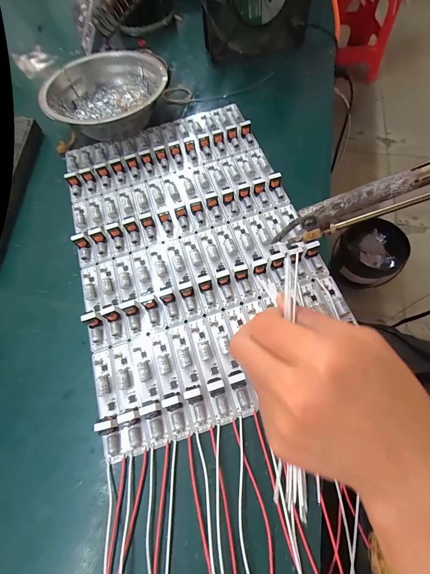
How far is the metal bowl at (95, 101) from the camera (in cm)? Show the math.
Edges: (39, 89), (165, 89)
Actual size ~ 13.6 cm
Size in pixels = 165 - 39 = 126 px
Focal length ~ 270 px
Distance from the camera = focal length * actual size / size in pixels = 270 * 13.6 / 126 = 29.1 cm
